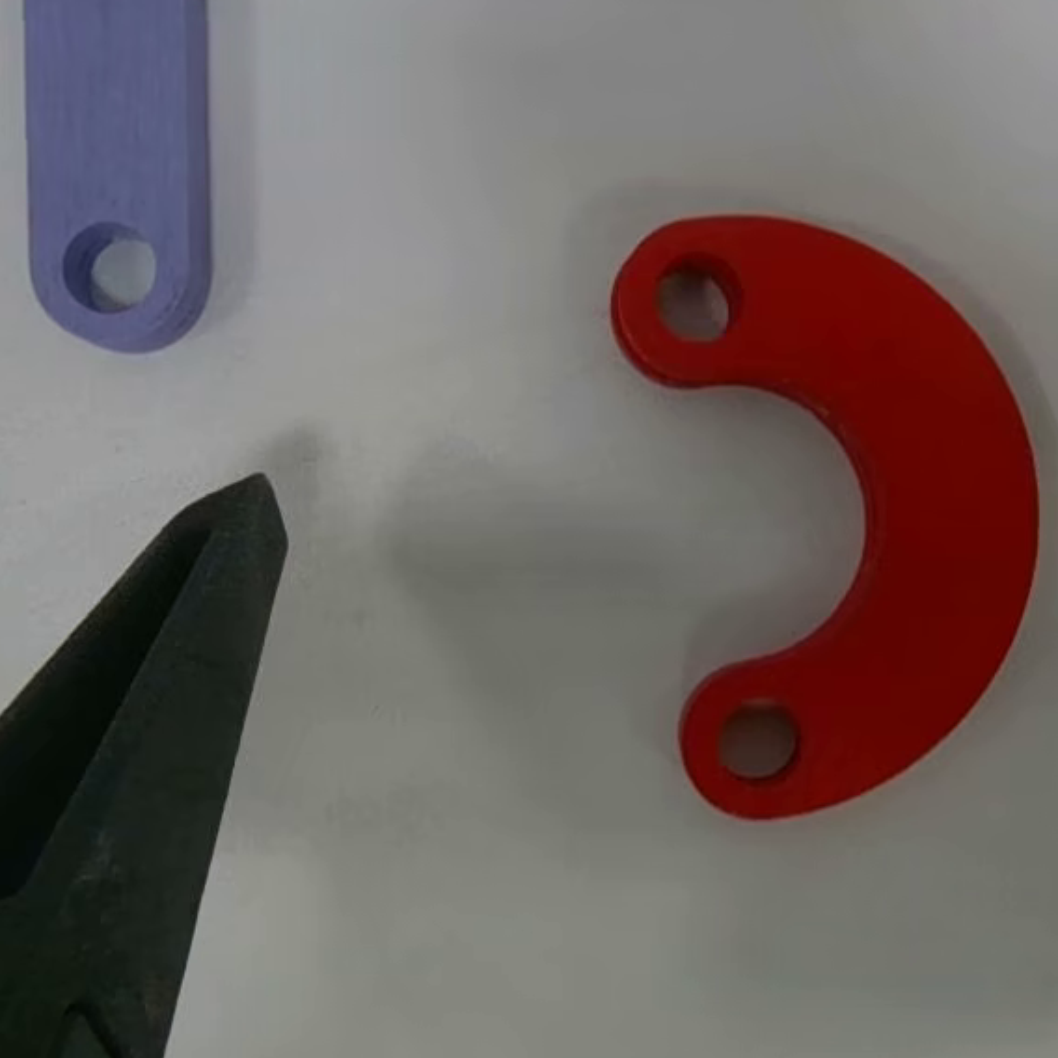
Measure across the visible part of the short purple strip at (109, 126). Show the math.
Physical span ≈ 2.0 cm
Opposite edges: (25, 129), (209, 124)
Span in the image = √((209 - 25)² + (129 - 124)²) = 184 px
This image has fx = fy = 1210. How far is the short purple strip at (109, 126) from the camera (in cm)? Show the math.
Depth = focal length × physical span / span in the image = 1210 × 2.0 / 184 = 13.2 cm
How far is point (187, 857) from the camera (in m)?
0.10
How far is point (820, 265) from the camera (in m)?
0.14
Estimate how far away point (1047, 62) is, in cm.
14.4
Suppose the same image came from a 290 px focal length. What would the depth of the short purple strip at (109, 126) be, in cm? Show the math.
Depth = focal length × physical span / span in the image = 290 × 2.0 / 184 = 3.2 cm
